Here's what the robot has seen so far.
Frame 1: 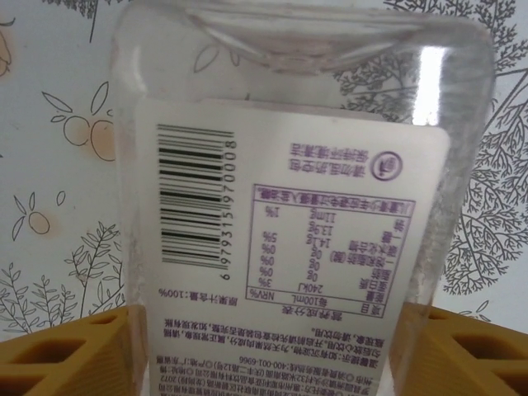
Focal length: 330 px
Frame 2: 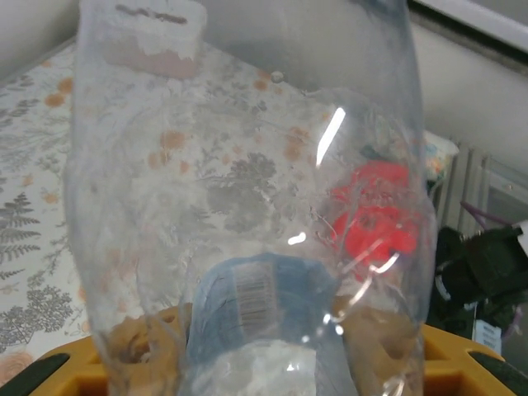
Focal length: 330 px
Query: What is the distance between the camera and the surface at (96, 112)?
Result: Its depth is about 34.3 centimetres.
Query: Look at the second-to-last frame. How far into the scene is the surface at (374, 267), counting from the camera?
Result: I'd say 6.2 centimetres.
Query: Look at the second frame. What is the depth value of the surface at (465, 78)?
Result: Around 60.4 centimetres.
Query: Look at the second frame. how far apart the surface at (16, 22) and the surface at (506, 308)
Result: My estimate is 91.6 centimetres.
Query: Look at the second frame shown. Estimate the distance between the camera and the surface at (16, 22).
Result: About 54.1 centimetres from the camera.
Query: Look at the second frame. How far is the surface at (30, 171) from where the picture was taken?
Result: Estimated at 45.4 centimetres.
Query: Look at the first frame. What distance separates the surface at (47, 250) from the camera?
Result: The camera is 11.8 centimetres from the surface at (47, 250).
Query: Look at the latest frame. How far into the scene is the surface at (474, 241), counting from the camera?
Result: The camera is 40.8 centimetres from the surface at (474, 241).
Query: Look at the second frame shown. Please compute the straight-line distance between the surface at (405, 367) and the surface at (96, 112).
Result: That's roughly 37.0 centimetres.
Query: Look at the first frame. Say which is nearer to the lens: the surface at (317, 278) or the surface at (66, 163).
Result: The surface at (317, 278), it seems.
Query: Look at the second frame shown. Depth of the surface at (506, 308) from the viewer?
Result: It's roughly 49.5 centimetres from the lens.
